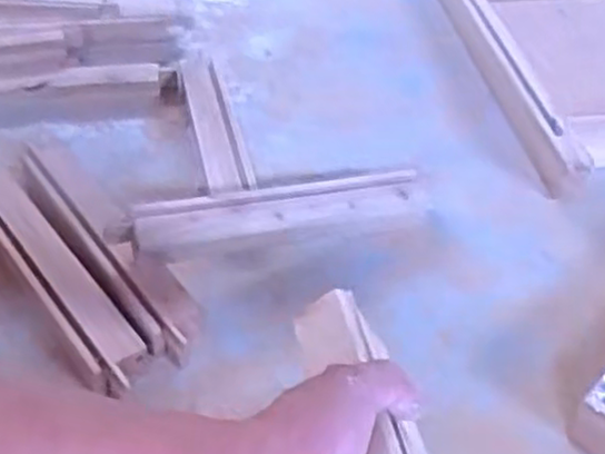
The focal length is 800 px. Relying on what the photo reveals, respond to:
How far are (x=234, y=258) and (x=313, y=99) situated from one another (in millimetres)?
395

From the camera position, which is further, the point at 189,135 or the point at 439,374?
the point at 189,135

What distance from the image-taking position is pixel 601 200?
100.6cm

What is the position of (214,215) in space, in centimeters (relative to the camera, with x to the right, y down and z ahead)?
(-9.6, -1.4, 85.9)

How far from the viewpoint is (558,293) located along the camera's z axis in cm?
87.7

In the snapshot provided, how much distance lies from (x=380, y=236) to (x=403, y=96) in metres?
0.32

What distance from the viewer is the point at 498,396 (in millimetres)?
757

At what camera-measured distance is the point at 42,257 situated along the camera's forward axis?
0.87 m

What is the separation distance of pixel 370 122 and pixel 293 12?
16.72 inches

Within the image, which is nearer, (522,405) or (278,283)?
(522,405)

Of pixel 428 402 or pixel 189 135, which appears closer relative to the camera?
pixel 428 402

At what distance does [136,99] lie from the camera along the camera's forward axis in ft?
3.90

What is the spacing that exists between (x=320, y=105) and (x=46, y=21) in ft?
1.59

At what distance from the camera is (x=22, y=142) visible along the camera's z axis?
107.1 centimetres

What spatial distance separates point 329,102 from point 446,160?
0.21 metres

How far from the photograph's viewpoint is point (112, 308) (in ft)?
2.64

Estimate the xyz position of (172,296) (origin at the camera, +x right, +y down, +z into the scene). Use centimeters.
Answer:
(-13.6, 7.2, 83.5)

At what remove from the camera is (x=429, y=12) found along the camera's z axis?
1.41 meters

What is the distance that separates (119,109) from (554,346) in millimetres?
707

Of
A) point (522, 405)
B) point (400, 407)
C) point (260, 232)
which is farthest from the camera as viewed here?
point (260, 232)

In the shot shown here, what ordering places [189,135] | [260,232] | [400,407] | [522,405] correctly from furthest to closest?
[189,135]
[260,232]
[522,405]
[400,407]

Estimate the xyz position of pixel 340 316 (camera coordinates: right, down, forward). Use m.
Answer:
(0.024, 0.056, 0.510)

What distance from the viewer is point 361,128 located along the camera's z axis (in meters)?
1.14
